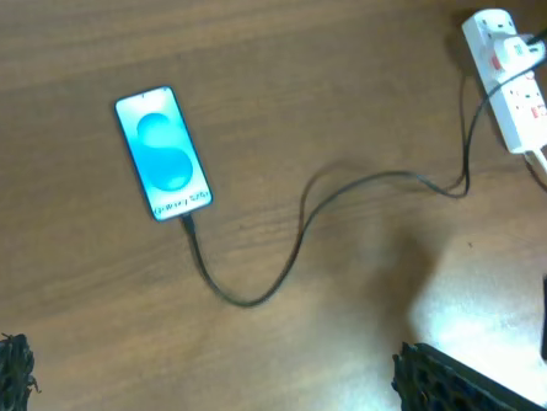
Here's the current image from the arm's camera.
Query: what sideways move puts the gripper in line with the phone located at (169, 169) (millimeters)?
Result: Left: 63 mm
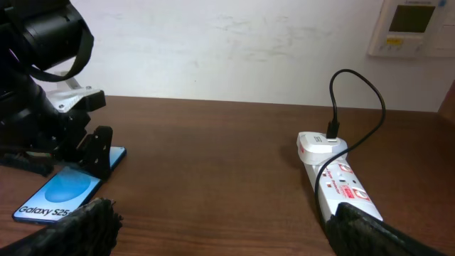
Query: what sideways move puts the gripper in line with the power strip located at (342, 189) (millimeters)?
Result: Right: 158 mm
